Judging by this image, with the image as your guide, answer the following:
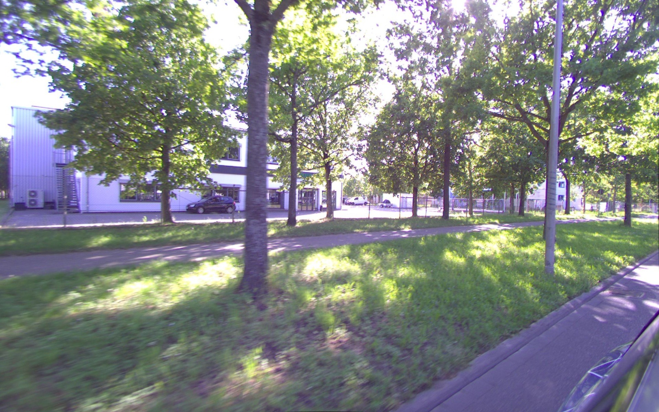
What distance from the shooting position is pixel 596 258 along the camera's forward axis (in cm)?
854

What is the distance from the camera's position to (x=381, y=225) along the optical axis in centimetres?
1514

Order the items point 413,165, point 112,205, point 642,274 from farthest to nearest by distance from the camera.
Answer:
point 112,205, point 413,165, point 642,274

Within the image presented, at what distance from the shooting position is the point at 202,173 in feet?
101

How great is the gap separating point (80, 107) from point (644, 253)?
61.9 feet

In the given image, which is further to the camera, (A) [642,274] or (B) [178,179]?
(B) [178,179]

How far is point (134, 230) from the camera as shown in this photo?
11.0 m

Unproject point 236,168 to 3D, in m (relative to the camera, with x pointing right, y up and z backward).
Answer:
(-8.55, 3.07, -32.78)

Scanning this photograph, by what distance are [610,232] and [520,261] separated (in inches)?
467

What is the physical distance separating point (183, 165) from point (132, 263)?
9.52 meters

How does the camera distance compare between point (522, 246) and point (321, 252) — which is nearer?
point (321, 252)

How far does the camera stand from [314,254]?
24.8ft

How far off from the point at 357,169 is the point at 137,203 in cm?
1858

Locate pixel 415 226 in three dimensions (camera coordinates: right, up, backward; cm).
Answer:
(425, -108, -1596)

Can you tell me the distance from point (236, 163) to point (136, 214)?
10.3 metres

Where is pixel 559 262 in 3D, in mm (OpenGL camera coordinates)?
(5158, -1283, -7501)

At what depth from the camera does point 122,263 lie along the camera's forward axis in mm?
5946

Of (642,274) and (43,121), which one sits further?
(43,121)

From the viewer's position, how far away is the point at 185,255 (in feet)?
22.4

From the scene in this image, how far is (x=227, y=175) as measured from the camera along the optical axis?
32.3 m

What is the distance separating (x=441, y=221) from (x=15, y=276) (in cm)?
1784

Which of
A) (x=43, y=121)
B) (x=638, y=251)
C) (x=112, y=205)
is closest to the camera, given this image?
(x=638, y=251)

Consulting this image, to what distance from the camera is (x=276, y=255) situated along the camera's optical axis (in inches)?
288
